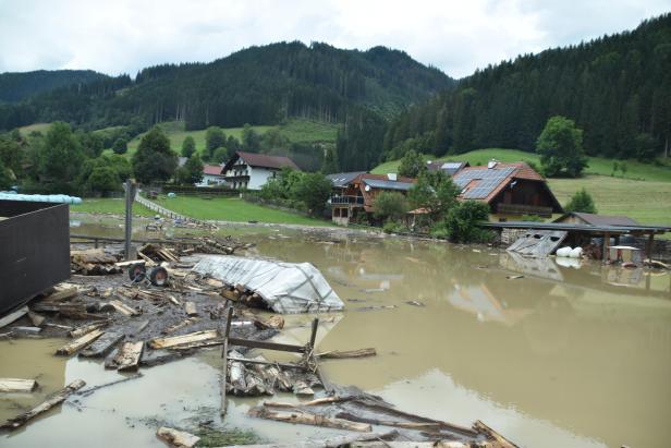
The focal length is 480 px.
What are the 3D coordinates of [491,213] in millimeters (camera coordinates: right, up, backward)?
(17474, 1218, -53875)

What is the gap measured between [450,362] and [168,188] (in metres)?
69.3

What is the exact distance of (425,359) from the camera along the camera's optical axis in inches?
434

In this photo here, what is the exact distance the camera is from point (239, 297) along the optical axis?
15.5m

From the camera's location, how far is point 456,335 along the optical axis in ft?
43.8

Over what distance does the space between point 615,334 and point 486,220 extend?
1332 inches

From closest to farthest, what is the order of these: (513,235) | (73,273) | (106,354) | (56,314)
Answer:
(106,354) < (56,314) < (73,273) < (513,235)

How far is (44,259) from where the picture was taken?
36.3ft

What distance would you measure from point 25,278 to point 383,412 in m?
8.15

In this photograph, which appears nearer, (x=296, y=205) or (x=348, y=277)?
(x=348, y=277)

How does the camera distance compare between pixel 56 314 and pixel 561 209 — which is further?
pixel 561 209

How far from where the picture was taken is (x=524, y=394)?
921 cm

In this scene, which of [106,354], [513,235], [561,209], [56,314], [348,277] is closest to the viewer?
[106,354]

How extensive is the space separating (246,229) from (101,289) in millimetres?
34310

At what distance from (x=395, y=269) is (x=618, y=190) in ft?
183

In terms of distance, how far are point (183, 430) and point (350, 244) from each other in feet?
114

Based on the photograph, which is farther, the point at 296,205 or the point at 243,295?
the point at 296,205

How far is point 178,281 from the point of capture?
1730 cm

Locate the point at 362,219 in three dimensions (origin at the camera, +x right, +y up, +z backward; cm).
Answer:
(355, 58, -6406)

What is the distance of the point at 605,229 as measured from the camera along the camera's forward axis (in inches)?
1342

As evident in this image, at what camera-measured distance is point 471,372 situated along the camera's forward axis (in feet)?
33.9

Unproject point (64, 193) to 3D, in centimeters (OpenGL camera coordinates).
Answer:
(-3582, 404, -6378)

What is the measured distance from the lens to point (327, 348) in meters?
11.4
